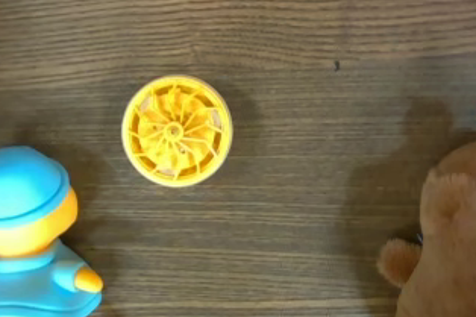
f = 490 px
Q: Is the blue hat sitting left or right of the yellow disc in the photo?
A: Left.
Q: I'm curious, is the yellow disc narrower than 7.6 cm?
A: Yes.
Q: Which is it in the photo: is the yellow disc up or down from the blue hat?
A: Up.
